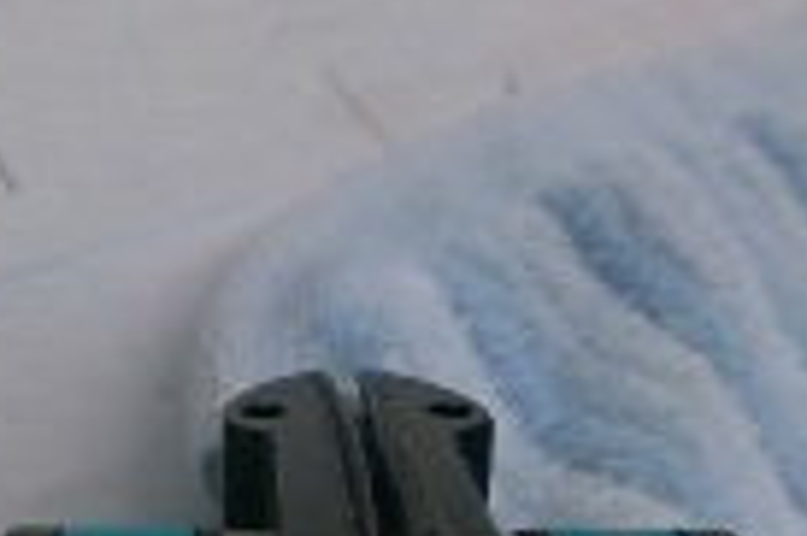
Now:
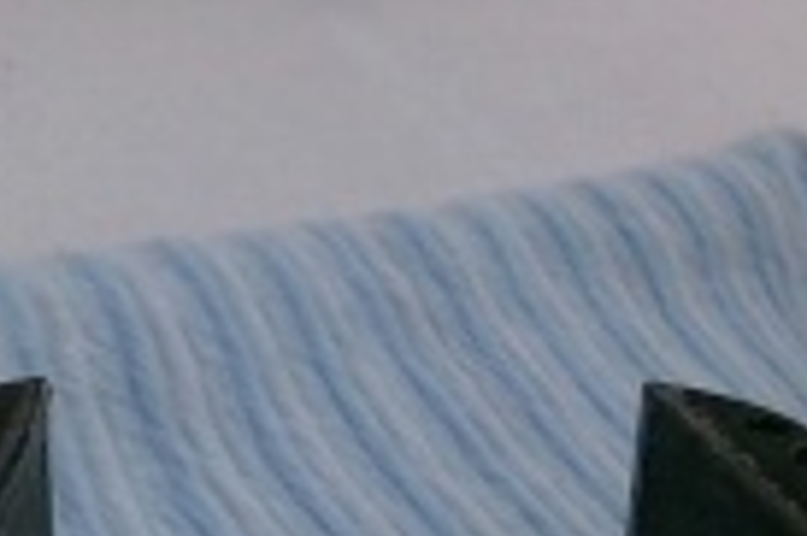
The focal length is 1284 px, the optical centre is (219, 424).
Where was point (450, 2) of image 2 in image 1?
out of view
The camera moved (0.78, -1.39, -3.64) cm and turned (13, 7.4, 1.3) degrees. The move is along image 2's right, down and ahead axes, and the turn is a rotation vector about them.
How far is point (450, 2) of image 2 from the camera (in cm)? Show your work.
Same point in image 1: out of view, so can't triangulate
Depth by eye: about 36.8 cm
